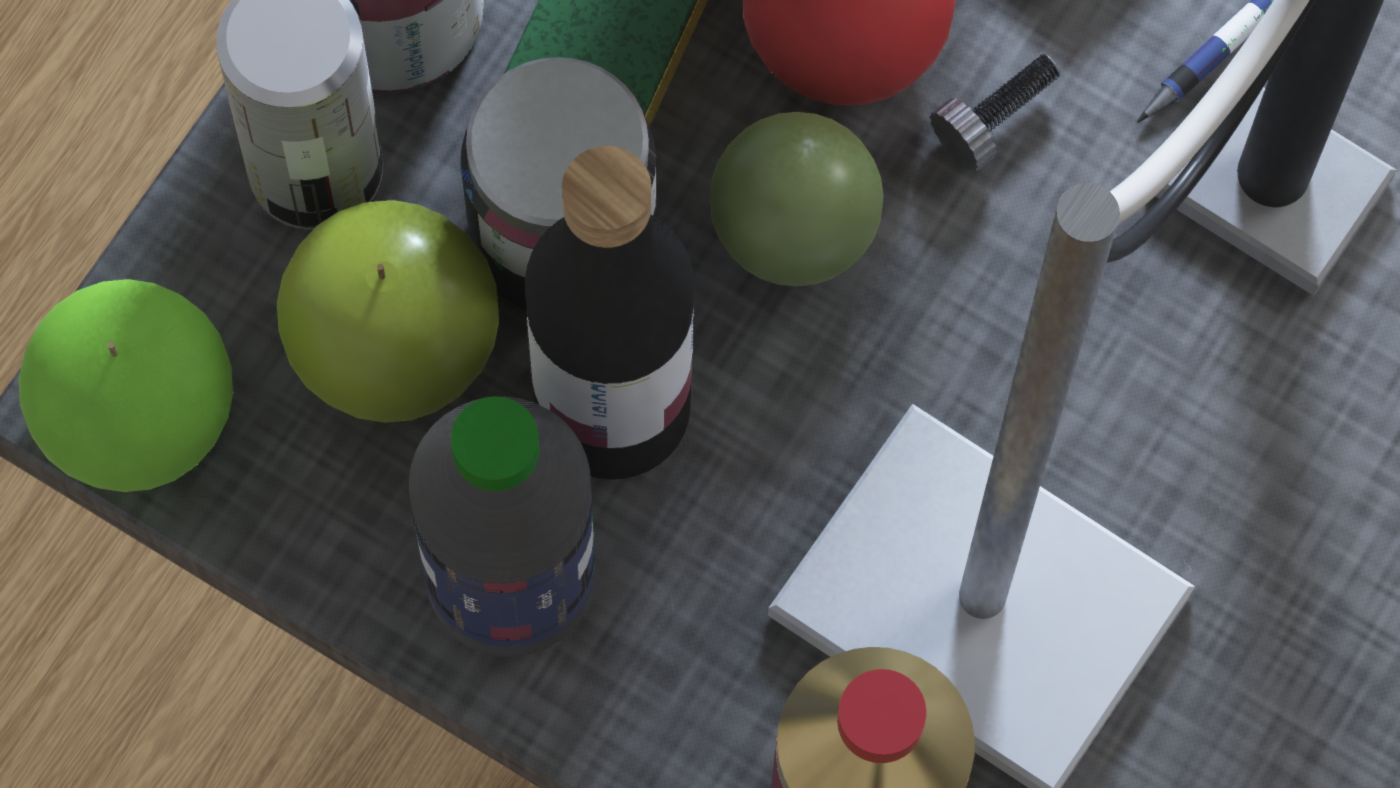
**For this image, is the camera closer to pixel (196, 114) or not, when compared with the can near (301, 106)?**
No

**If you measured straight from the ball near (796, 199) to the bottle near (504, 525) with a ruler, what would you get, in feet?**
0.6

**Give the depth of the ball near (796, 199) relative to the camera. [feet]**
5.2

